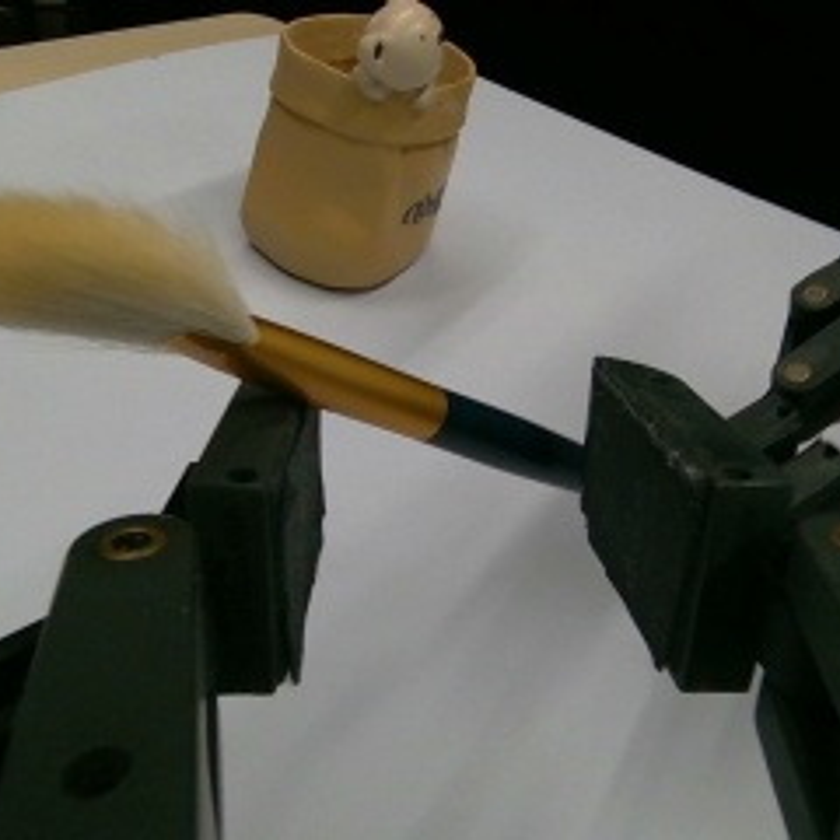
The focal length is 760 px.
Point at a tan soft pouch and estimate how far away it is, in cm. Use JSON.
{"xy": [351, 162], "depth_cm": 25.8}
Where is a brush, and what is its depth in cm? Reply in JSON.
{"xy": [57, 264], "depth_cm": 7.5}
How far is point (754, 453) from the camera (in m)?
0.081
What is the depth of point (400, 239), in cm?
28.6
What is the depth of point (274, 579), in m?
0.078
